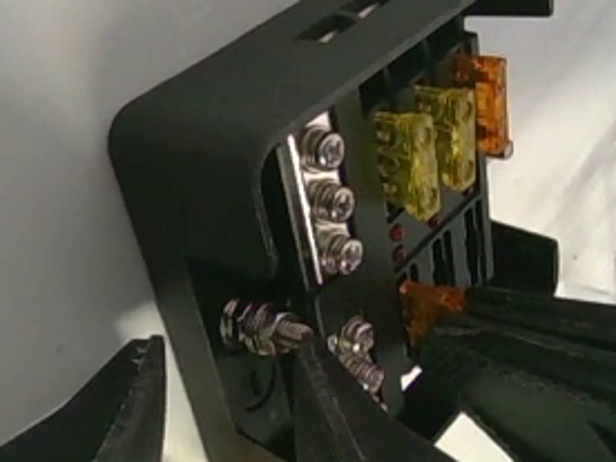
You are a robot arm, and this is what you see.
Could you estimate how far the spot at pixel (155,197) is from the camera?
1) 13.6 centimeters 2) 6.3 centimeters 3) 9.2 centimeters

1)

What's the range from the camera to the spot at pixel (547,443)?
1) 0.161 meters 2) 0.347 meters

1)

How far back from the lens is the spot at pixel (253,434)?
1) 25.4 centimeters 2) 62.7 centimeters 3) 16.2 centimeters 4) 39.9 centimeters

3)

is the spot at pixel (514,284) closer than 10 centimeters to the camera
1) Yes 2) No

2)

